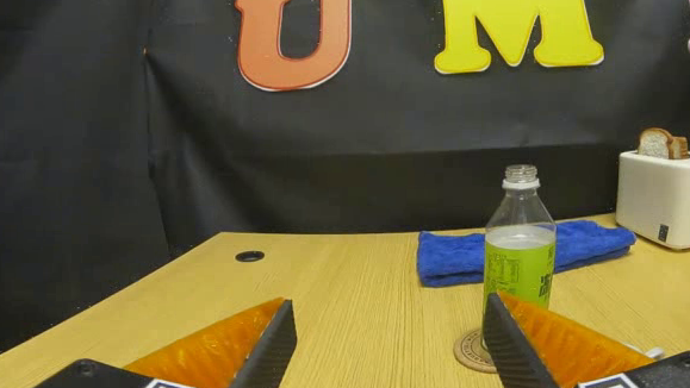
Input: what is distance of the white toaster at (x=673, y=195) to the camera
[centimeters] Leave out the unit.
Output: 41.6
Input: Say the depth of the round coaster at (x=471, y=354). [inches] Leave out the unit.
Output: 11.9
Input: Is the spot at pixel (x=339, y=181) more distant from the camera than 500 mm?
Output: yep
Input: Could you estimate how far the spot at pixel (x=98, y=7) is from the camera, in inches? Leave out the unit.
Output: 24.4
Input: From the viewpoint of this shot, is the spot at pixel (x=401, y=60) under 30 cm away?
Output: nope
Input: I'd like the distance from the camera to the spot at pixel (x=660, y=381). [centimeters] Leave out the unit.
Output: 5.8
